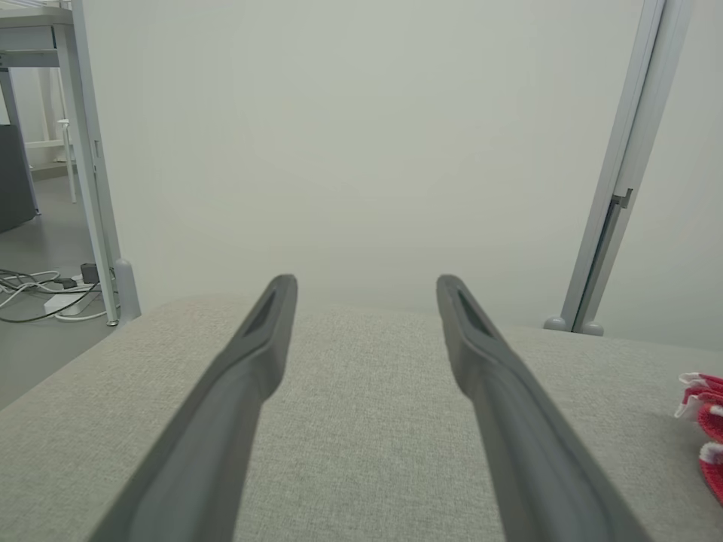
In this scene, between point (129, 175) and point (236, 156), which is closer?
point (236, 156)

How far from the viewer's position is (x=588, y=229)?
654 mm

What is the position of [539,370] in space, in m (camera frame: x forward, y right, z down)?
(0.358, 0.175, 0.098)

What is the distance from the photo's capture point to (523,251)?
0.693 m

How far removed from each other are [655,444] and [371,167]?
22.74 inches

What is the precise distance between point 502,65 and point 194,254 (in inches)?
29.05

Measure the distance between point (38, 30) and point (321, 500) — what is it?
116.6cm

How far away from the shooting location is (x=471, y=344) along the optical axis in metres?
0.079

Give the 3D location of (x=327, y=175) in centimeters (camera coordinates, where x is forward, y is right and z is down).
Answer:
(72.0, -6.7, -18.9)

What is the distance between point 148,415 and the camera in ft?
0.971

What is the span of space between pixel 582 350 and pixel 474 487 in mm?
239

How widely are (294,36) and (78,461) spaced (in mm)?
669

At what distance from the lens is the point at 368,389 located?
0.325 meters

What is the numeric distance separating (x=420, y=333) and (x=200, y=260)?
2.058 ft

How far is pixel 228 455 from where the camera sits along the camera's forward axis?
61 mm

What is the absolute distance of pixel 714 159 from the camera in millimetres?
566

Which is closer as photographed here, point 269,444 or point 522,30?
point 269,444

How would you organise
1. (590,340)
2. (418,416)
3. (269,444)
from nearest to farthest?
(269,444) < (418,416) < (590,340)

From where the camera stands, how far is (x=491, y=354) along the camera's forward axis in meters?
0.076

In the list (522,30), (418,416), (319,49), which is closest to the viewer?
(418,416)

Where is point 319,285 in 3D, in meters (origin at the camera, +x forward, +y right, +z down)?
(0.819, -0.091, 0.031)

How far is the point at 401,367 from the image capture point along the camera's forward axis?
35.6 cm
